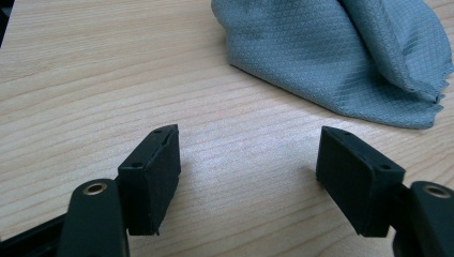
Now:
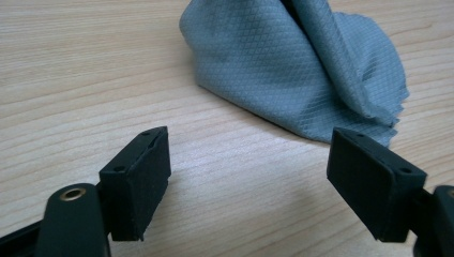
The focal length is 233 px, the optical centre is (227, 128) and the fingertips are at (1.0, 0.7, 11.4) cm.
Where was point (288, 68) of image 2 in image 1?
[325, 43]
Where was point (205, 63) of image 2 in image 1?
[238, 41]
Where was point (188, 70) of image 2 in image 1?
[221, 50]
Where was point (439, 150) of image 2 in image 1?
out of view
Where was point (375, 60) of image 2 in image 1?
[416, 34]
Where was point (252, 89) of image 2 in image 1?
[286, 65]
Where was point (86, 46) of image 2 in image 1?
[120, 31]
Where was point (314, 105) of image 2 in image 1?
[351, 81]
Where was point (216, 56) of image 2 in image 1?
[250, 33]
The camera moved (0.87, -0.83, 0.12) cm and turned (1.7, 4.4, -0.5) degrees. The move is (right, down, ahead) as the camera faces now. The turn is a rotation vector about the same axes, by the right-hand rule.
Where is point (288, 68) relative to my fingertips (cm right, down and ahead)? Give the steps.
Same point in image 1: (325, 43)
Lens distortion: small
With the camera's turn undone = (325, 43) rotated by (-1.7, -4.4, 0.5) degrees = (304, 54)
Parallax in x = 304 - 288 = 16 px
Pixels from centre = 304 - 227 = 77 px
Depth = (focal length × move right - pixels from centre × move ahead) / parallax = (233 × 0.87 - 77 × 0.12) / 16 = (202.71 - 9.24) / 16 = 193.47 / 16 = 12.1 cm
Right of the camera = (x - centre x) × depth / focal length = (288 - 227) × 12.1 / 233 = 3.2 cm
Down from the camera = (y - centre y) × depth / focal length = (68 - 128) × 12.1 / 233 = -3.1 cm
From the fingertips = (right, down, depth) - fingertips = (3.2, -3.1, 12.1) - (1.0, 0.7, 11.4) = (2.2, -3.8, 0.7) cm
Is that point where the fingertips would close? no
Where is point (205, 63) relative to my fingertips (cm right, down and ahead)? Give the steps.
Same point in image 1: (238, 41)
Lens distortion: small
With the camera's turn undone = (238, 41) rotated by (-1.7, -4.4, 0.5) degrees = (221, 49)
Parallax in x = 221 - 205 = 16 px
Pixels from centre = 221 - 227 = -6 px
Depth = (focal length × move right - pixels from centre × move ahead) / parallax = (233 × 0.87 - (-6) × 0.12) / 16 = (202.71 - (-0.72)) / 16 = 203.43 / 16 = 12.7 cm
Right of the camera = (x - centre x) × depth / focal length = (205 - 227) × 12.7 / 233 = -1.2 cm
Down from the camera = (y - centre y) × depth / focal length = (63 - 128) × 12.7 / 233 = -3.5 cm
From the fingertips = (right, down, depth) - fingertips = (-1.2, -3.5, 12.7) - (1.0, 0.7, 11.4) = (-2.2, -4.2, 1.3) cm
Is that point where the fingertips would close? no
